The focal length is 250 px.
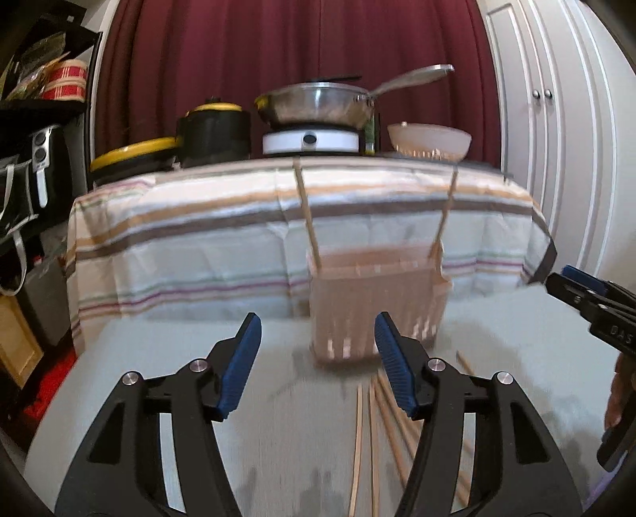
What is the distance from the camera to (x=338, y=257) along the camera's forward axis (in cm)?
29.8

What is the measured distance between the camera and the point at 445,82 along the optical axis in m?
0.768

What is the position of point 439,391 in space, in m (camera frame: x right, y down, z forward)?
(0.037, 0.041, 0.061)

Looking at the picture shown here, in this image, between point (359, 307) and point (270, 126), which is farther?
point (270, 126)

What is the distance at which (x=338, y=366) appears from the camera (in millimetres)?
296

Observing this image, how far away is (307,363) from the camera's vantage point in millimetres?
307

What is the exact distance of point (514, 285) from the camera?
490 mm

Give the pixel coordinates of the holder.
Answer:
(377,310)

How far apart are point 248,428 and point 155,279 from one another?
0.394 m

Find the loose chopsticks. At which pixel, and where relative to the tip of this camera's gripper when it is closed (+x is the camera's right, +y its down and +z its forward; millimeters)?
(375, 437), offset (59, 152, 69)

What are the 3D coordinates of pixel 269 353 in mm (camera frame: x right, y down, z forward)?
(-69, 135, 323)

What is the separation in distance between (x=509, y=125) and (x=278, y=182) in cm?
110.2

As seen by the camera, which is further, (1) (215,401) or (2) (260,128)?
(2) (260,128)

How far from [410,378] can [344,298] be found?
181 millimetres

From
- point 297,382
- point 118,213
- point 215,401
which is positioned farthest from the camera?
point 118,213

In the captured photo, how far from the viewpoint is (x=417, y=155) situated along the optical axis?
525 mm

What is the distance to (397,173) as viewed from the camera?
468 mm

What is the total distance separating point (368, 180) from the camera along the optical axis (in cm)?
44.2

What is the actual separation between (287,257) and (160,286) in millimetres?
299
